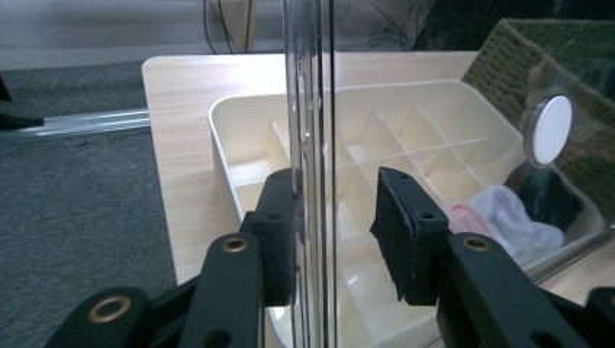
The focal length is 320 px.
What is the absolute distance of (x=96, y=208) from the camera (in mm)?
904

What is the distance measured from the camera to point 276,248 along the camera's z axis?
75mm

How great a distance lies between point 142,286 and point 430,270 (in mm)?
903

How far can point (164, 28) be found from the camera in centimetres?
145.0

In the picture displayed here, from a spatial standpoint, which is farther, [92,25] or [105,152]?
[92,25]

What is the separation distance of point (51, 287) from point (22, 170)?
1.289ft

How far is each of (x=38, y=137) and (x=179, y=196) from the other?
3.445 feet

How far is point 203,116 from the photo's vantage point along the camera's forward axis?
1.101ft

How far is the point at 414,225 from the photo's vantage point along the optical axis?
7.4 cm

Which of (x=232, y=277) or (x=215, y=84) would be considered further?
(x=215, y=84)

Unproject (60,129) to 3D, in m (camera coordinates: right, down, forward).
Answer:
(-0.805, -0.144, 1.012)

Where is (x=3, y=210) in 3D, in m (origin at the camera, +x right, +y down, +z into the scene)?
(-0.819, 0.099, 0.841)

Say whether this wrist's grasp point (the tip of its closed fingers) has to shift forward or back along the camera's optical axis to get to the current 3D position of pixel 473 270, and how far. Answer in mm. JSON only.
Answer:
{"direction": "back", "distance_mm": 53}

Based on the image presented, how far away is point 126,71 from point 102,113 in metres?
0.269

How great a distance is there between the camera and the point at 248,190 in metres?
0.240

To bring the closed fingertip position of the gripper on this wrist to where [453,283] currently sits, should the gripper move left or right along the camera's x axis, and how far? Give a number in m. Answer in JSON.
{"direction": "right", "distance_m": 0.021}

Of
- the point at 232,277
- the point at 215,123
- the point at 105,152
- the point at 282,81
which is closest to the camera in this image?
the point at 232,277

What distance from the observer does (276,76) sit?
40.9cm

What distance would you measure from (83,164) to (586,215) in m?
1.176

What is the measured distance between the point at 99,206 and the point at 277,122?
86.1 centimetres

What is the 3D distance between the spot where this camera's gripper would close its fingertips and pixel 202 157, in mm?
221

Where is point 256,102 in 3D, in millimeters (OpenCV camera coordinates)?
(-43, -59, 260)

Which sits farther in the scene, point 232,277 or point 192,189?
point 192,189

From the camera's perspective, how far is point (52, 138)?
39.53 inches

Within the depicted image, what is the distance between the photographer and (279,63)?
0.425 m

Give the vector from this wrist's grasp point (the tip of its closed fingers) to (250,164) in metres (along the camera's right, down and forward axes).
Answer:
(-0.065, -0.017, 0.190)

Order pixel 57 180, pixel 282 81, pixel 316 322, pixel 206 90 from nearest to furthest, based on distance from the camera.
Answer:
pixel 316 322 < pixel 206 90 < pixel 282 81 < pixel 57 180
